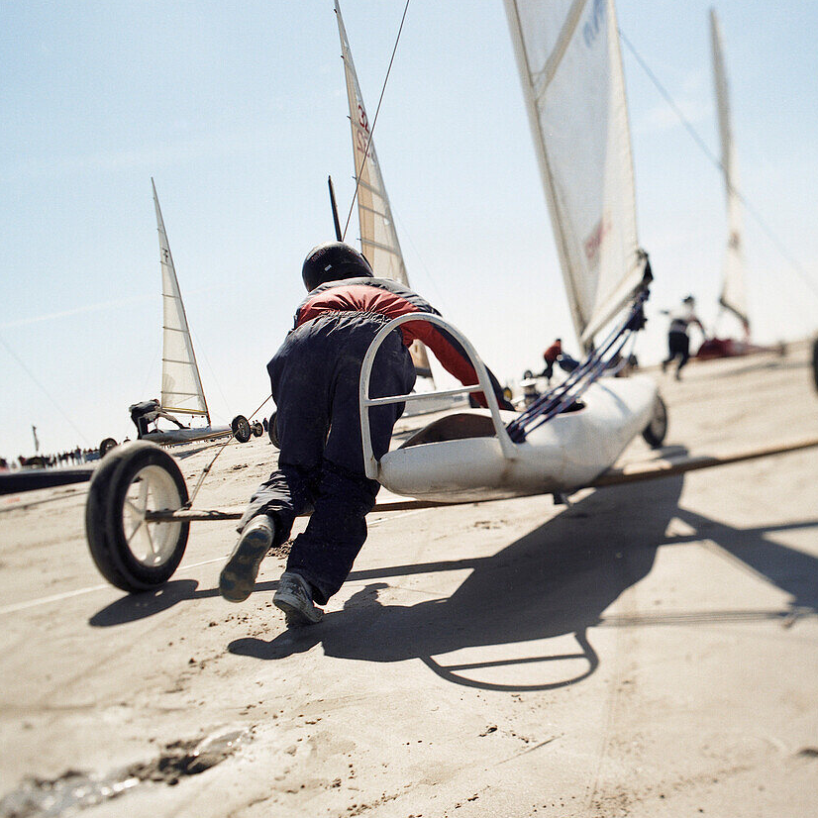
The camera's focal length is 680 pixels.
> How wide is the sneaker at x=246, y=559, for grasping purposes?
Close to 0.09 meters.
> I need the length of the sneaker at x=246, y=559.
around 0.28 meters
